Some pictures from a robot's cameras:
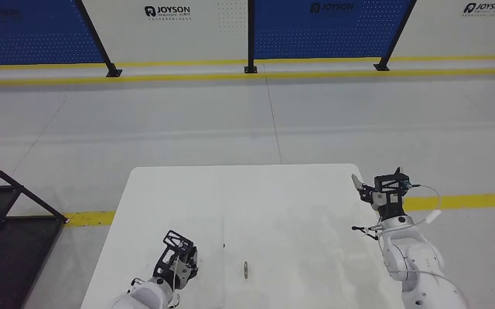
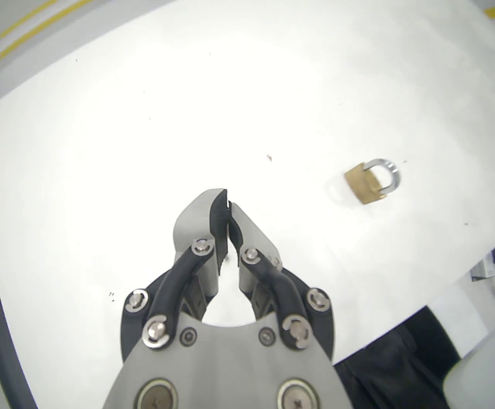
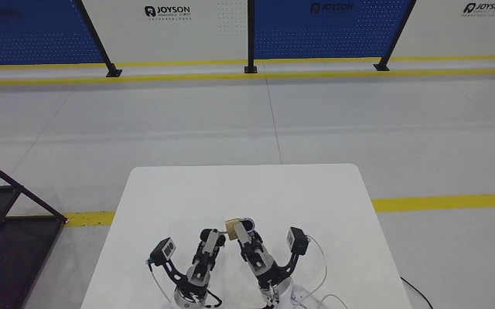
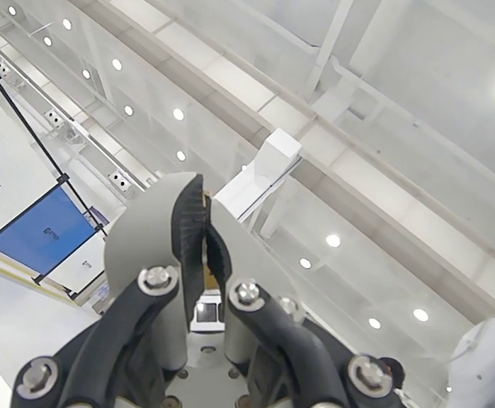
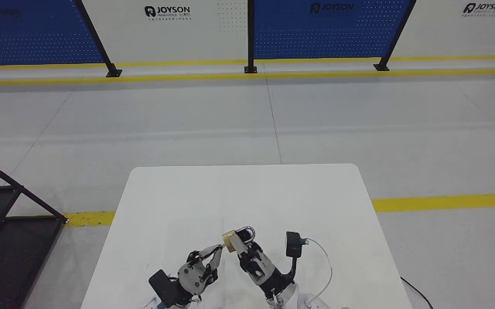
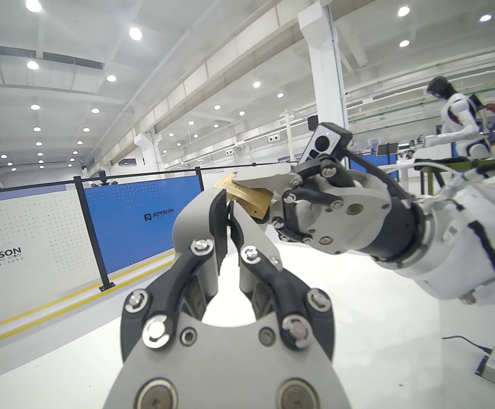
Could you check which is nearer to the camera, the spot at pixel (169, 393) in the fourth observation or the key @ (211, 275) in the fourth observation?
spot at pixel (169, 393) in the fourth observation

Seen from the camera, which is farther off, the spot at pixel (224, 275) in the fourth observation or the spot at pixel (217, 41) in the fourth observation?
spot at pixel (217, 41) in the fourth observation

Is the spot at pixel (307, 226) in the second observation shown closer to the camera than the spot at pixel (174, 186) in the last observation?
yes

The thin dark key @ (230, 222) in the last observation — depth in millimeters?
133

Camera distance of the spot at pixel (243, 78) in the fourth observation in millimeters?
5342

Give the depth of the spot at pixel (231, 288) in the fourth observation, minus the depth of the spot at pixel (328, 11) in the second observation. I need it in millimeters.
-183

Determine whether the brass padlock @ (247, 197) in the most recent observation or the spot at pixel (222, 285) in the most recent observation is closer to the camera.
brass padlock @ (247, 197) in the most recent observation

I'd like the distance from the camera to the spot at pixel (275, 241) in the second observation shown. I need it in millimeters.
223

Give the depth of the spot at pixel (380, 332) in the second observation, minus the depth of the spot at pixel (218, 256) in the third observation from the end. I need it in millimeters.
76

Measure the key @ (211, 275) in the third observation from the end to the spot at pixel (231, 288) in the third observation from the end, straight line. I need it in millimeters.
33

